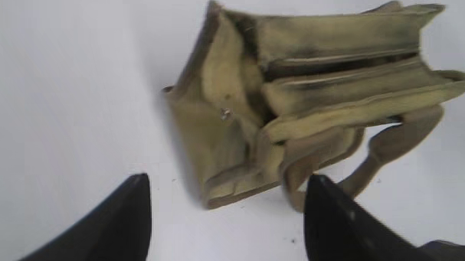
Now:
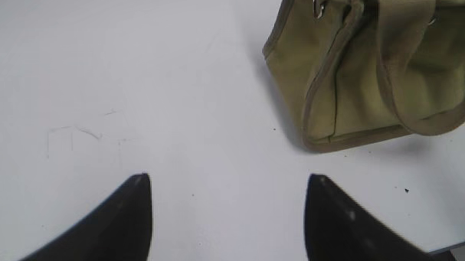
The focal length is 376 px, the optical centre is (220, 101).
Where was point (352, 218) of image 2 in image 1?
on the gripper
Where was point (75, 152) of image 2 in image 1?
out of view
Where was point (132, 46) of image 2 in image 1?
out of view
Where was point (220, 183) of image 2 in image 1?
hidden
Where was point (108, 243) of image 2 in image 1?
on the gripper
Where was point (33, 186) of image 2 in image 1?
out of view
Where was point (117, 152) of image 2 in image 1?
out of view
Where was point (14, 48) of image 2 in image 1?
out of view
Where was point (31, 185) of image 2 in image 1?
out of view
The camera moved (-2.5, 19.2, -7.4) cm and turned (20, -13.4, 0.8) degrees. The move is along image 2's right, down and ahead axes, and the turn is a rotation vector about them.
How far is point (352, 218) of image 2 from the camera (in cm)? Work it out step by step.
In image 1: it moves with the camera, so can't triangulate
Depth by eye ≈ 9.0 cm
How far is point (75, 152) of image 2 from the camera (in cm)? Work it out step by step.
In image 1: out of view, so can't triangulate
Depth by eye ≈ 40.8 cm
